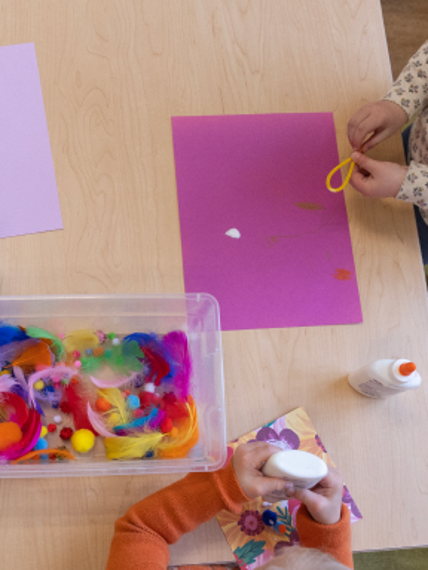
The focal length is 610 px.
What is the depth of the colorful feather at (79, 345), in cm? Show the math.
Edge pixels: (63, 341), (101, 341)
Actual size ≈ 5.5 cm
Apparent size = 101 - 63 = 38 px
Distance = focal length * actual size / apparent size = 610 * 5.5 / 38 = 88.3 cm
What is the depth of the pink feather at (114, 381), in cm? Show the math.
Edge pixels: (90, 380), (137, 377)
Actual size ≈ 6.7 cm
Apparent size = sqrt((137 - 90)^2 + (380 - 377)^2) = 47 px
Distance = focal length * actual size / apparent size = 610 * 6.7 / 47 = 87.0 cm
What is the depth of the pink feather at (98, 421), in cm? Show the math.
Edge pixels: (87, 403), (116, 436)
Actual size ≈ 5.9 cm
Apparent size = sqrt((116 - 87)^2 + (436 - 403)^2) = 44 px
Distance = focal length * actual size / apparent size = 610 * 5.9 / 44 = 81.8 cm
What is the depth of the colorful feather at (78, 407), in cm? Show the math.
Edge pixels: (75, 377), (80, 428)
Actual size ≈ 7.1 cm
Apparent size = sqrt((80 - 75)^2 + (428 - 377)^2) = 51 px
Distance = focal length * actual size / apparent size = 610 * 7.1 / 51 = 84.9 cm
